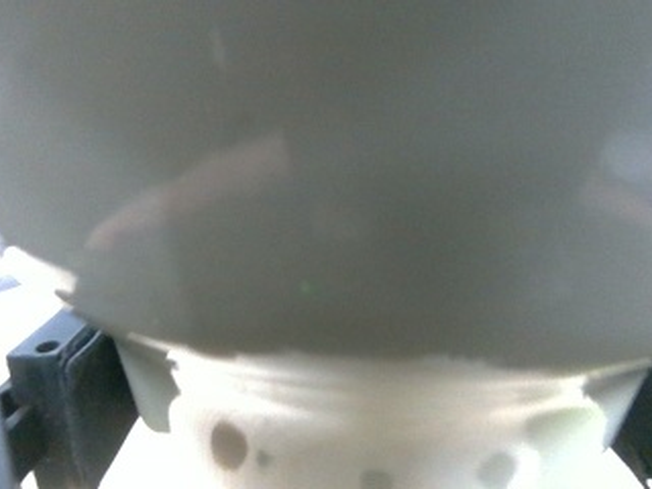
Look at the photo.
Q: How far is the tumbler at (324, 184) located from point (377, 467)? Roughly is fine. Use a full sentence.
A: Going straight from the tumbler at (324, 184) to point (377, 467) covers 4 centimetres.
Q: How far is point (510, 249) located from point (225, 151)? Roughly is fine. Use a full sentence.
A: Going straight from point (510, 249) to point (225, 151) covers 3 centimetres.
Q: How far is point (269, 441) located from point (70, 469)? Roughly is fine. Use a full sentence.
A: Going straight from point (269, 441) to point (70, 469) covers 3 centimetres.
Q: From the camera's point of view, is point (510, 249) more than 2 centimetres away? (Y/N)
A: Y
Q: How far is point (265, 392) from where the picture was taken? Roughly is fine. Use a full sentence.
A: The camera sees point (265, 392) at a depth of 6 centimetres.
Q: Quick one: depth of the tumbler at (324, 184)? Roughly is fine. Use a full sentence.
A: The tumbler at (324, 184) sits 4 centimetres from the camera.
